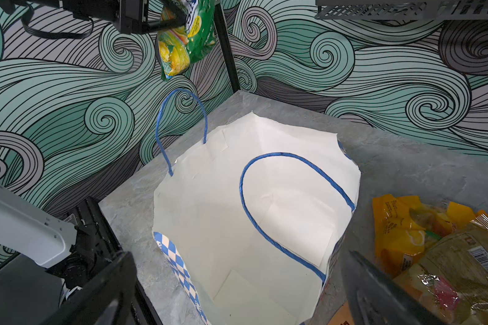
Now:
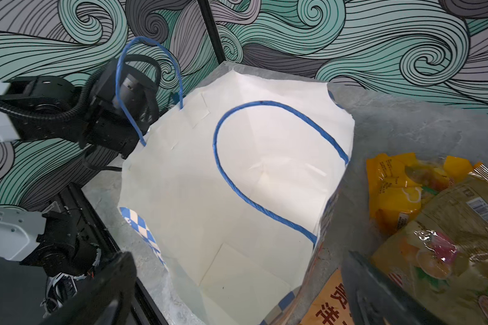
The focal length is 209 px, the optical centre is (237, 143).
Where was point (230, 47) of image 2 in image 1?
[245, 78]
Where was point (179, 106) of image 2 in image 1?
[202, 141]
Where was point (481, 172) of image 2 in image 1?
[482, 222]
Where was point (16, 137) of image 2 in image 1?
moved
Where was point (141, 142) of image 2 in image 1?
[169, 172]
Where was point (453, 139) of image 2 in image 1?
[458, 184]
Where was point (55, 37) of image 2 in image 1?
[93, 66]
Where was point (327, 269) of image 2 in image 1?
[333, 305]
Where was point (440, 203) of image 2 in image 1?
[443, 249]
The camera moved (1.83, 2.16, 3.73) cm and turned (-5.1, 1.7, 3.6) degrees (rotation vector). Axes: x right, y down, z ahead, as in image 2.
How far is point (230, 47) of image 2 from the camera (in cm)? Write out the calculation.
Match in image 1: (245, 78)
Lens distortion: small, but non-square pixels can throw off triangulation
Estimated depth ≈ 89.2 cm
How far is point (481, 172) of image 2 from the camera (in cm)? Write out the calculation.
Match in image 1: (482, 222)
Lens distortion: small
Corrected for the turn = (482, 222) rotated by (5.1, -1.7, -3.6) degrees = (466, 185)
Parallax in x = 466 - 481 = -15 px
Pixels from centre = 466 - 237 = 229 px
Depth = (focal length × move right - pixels from centre × move ahead) / parallax = (209 × 1.83 - 229 × 3.73) / (-15) = (382.47 - 854.17) / (-15) = -471.7 / (-15) = 31.4 cm
